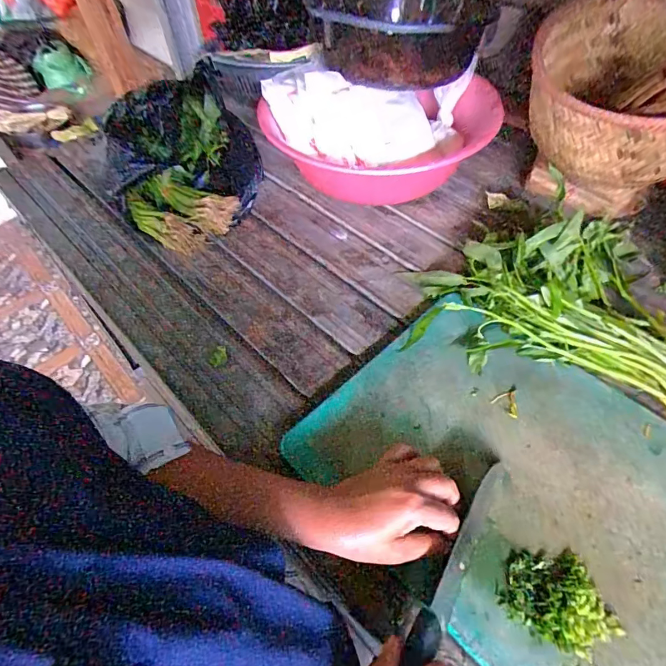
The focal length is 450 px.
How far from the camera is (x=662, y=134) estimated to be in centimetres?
48.5

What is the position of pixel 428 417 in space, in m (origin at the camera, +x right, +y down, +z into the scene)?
(0.100, 0.089, 0.466)

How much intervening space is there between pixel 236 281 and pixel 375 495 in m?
0.360

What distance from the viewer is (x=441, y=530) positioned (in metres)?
0.361

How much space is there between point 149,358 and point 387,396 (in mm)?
284

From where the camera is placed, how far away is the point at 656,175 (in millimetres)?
541

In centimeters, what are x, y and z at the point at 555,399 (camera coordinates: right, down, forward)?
(23.5, 7.0, 47.1)

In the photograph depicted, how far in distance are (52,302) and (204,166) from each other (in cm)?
146.7

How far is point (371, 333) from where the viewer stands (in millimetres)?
550

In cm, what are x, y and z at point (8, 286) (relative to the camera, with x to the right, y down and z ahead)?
(-138.1, -19.7, 189.2)

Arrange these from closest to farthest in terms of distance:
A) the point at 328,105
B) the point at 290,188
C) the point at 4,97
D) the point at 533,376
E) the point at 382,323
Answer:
the point at 533,376 → the point at 382,323 → the point at 328,105 → the point at 290,188 → the point at 4,97

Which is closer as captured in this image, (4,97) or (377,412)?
(377,412)

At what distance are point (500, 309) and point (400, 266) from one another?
6.35 inches

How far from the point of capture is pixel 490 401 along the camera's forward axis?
472 mm

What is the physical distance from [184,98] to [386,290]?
1.367ft

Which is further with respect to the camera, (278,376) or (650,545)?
(278,376)

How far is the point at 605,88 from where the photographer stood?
0.713m

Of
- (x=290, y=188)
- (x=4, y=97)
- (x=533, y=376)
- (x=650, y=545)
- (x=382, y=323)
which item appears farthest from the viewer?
(x=4, y=97)

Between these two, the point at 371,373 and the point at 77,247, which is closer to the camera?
the point at 371,373

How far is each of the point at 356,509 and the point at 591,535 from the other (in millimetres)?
212

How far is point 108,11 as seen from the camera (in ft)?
2.830

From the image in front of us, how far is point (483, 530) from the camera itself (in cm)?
39.5

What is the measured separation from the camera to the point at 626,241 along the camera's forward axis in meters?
0.609
